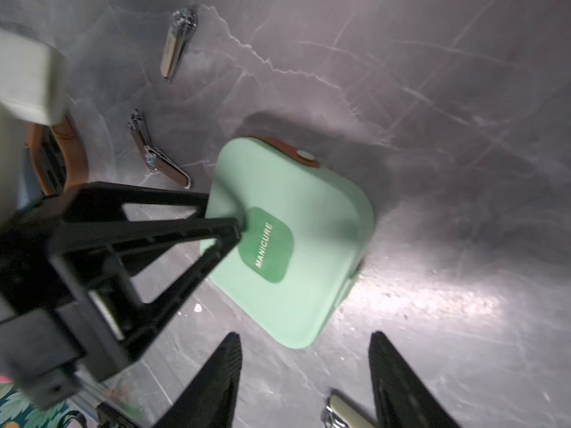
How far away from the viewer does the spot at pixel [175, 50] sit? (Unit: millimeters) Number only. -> 196
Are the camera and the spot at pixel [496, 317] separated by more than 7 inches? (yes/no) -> No
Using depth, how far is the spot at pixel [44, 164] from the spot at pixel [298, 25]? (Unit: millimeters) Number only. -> 428
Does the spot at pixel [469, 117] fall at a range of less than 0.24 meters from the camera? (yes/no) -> Yes
